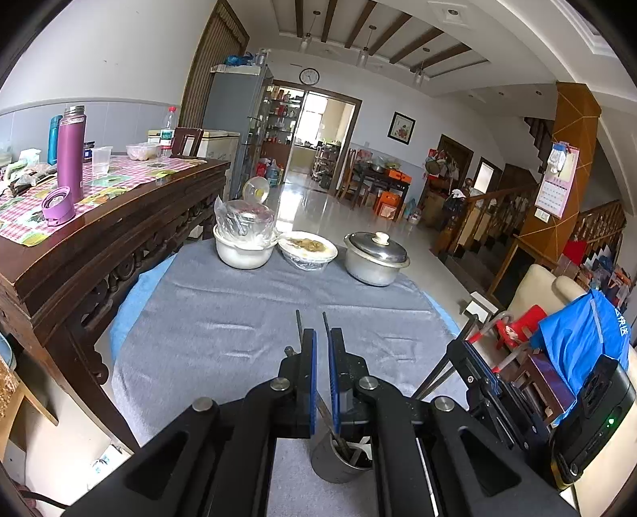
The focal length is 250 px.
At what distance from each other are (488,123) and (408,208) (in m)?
3.06

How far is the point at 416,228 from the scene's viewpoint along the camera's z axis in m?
4.36

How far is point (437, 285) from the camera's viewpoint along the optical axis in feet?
7.83

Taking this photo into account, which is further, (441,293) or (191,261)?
(441,293)

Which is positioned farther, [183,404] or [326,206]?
[326,206]

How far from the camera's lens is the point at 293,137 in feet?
14.53

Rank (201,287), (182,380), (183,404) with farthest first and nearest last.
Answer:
(201,287) > (182,380) > (183,404)

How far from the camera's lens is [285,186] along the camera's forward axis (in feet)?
14.58

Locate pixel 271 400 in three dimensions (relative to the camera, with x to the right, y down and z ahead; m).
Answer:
(-0.015, 0.045, 0.068)

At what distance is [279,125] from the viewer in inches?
169.13

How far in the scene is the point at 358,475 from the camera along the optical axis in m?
0.20

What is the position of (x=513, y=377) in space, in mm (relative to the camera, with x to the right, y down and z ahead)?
(1444, 849, 1229)

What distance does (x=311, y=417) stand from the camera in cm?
6.7

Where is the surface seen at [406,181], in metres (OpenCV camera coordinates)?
(1.573, -1.385, 4.071)

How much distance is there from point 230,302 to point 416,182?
5.17 meters

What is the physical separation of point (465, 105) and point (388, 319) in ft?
18.56

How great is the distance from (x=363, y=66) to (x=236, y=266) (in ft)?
11.44

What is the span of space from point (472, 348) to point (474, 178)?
6158 millimetres

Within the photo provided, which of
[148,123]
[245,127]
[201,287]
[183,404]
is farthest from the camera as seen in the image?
[245,127]

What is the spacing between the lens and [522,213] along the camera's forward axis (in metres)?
2.84

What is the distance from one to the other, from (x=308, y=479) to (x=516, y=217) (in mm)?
4190

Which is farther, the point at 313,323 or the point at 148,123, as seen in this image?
the point at 148,123

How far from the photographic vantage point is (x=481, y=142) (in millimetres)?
4350
